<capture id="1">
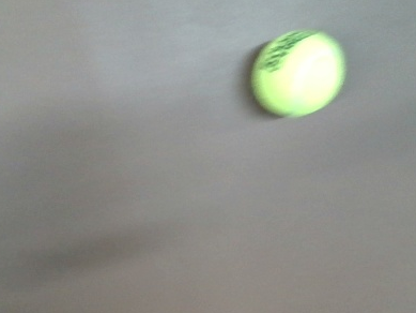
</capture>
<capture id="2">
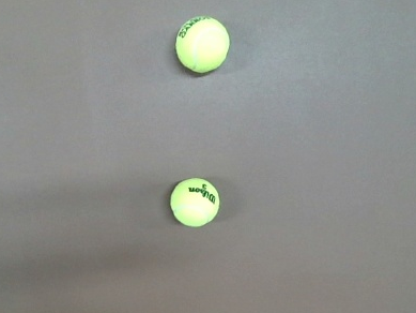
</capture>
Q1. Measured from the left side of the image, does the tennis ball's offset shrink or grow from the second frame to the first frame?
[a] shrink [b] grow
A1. [b]

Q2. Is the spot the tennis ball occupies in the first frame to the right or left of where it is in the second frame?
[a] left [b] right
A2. [b]

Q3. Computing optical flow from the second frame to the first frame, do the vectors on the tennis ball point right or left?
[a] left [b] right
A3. [b]

